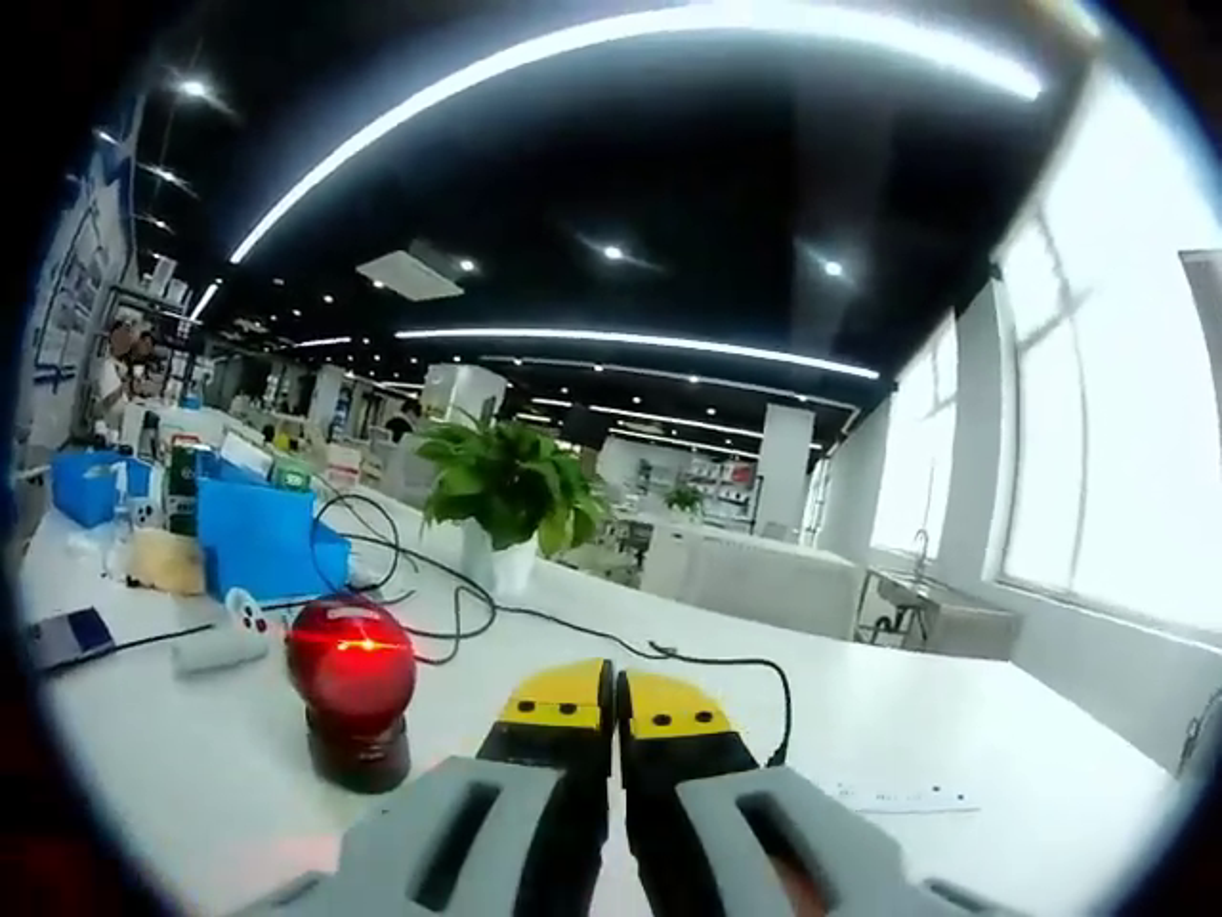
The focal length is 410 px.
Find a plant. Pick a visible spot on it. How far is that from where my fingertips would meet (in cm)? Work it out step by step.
Where the fingertips would meet: pixel (665, 635), depth ≈ 12.8 cm
Plant: pixel (506, 478), depth ≈ 61.8 cm
Ahead = object depth − fingertip depth = 61.8 − 12.8 = 49.0 cm
Right of the fingertips ≈ -20.9 cm
Down from the fingertips ≈ -4.3 cm
Distance = √(ahead² + right² + down²) = √(49.0² + (-20.9)² + (-4.3)²) = 53.4 cm
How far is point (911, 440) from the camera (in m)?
2.98
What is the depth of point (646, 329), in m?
4.08
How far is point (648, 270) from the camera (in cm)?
303.8
